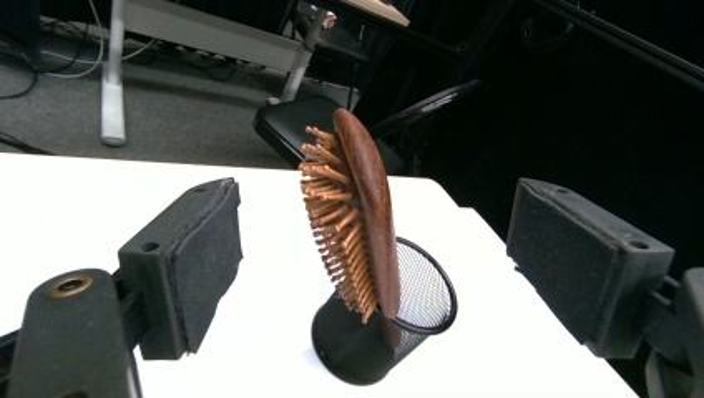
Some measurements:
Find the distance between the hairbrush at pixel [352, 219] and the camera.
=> 16.3 cm
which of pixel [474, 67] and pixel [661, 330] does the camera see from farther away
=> pixel [474, 67]
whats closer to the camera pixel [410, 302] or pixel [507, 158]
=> pixel [410, 302]
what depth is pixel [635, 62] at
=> 98.4 cm
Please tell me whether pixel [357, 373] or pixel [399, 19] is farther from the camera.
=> pixel [399, 19]
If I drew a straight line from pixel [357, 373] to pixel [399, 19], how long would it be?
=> 119.2 cm
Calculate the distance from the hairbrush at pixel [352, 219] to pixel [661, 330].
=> 11.3 cm
